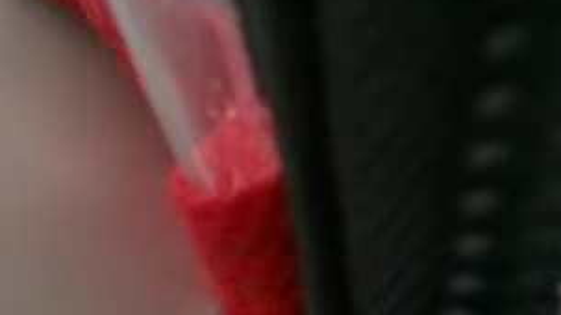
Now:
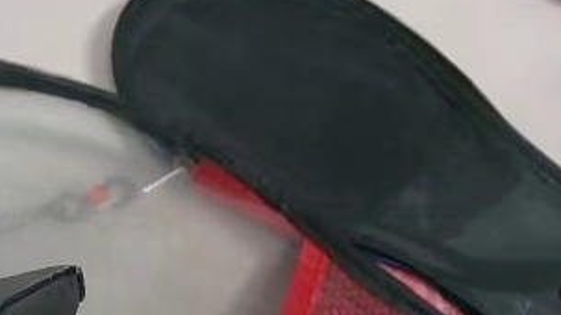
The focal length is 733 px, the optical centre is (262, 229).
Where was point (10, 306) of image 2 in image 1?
on the gripper
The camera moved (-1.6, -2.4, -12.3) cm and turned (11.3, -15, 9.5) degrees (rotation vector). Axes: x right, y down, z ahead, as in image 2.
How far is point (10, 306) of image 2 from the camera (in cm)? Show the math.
In image 1: it moves with the camera, so can't triangulate
Depth by eye ≈ 7.9 cm
